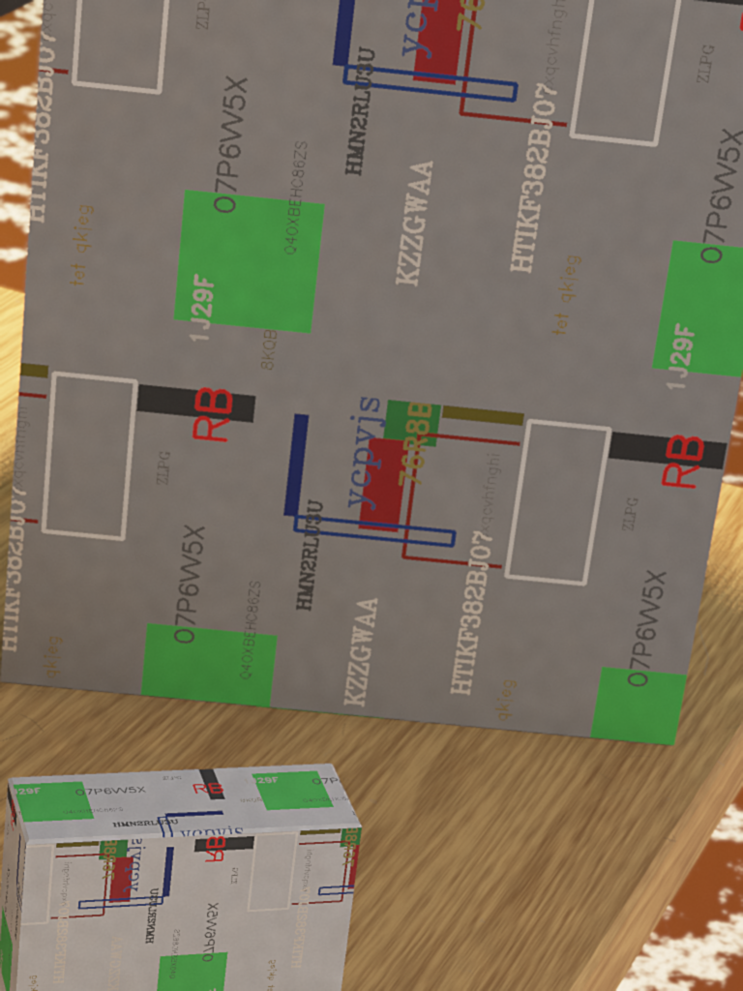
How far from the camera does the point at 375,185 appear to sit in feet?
2.58

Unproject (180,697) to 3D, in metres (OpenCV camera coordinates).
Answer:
(-0.058, 0.061, 0.857)

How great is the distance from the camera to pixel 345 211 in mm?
790

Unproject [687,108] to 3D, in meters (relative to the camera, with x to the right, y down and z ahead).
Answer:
(0.087, -0.106, 0.777)

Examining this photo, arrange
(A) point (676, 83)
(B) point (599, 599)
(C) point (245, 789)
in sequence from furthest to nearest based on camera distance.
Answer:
1. (B) point (599, 599)
2. (A) point (676, 83)
3. (C) point (245, 789)

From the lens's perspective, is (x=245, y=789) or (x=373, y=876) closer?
(x=245, y=789)

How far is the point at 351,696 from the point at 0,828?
12.6 centimetres

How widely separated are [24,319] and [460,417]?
5.04 inches

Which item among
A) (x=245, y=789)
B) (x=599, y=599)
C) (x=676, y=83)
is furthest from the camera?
(x=599, y=599)

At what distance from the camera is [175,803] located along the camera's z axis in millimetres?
674

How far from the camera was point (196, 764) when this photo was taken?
82.5 centimetres

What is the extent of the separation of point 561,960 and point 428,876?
0.05 meters

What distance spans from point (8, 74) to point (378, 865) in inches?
105.55

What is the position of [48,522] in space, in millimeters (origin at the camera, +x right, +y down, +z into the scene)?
(-95, 8, 831)

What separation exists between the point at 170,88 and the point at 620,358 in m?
0.15

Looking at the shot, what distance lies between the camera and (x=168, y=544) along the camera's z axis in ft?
2.74

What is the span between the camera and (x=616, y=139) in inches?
30.74

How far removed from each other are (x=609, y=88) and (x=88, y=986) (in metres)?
0.28

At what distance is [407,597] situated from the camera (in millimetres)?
842

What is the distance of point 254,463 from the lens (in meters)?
0.82

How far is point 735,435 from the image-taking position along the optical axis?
2628 millimetres
